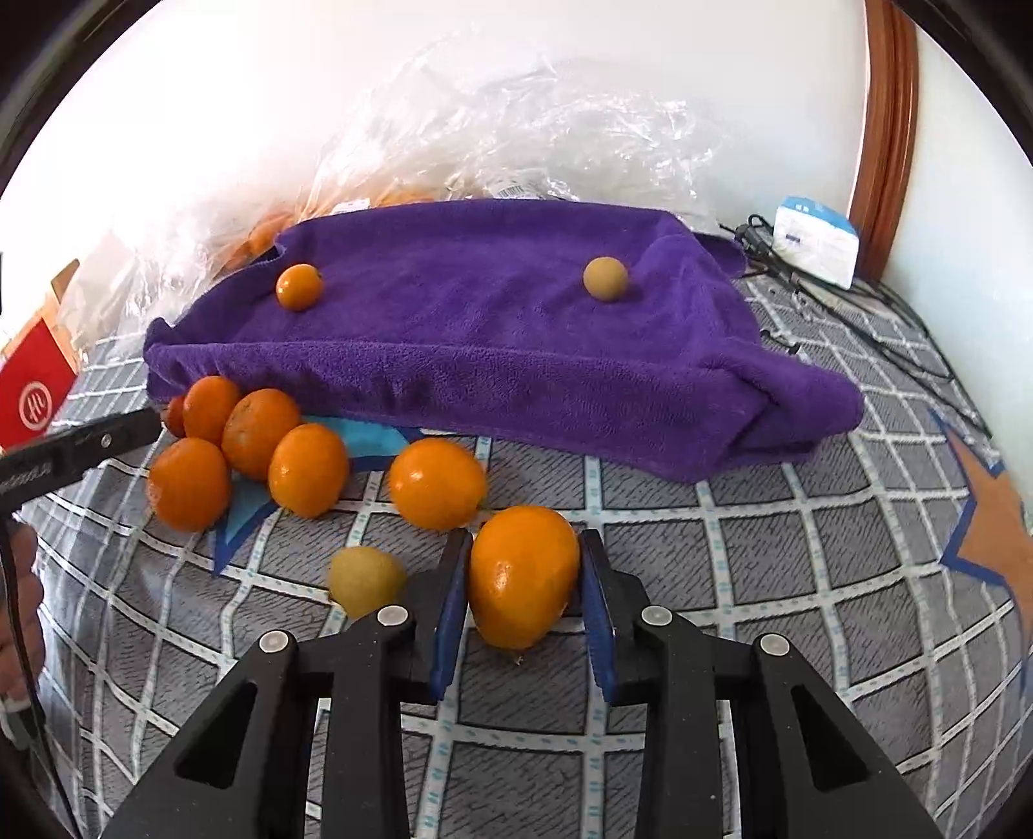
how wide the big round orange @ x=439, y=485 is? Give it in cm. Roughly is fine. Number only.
3
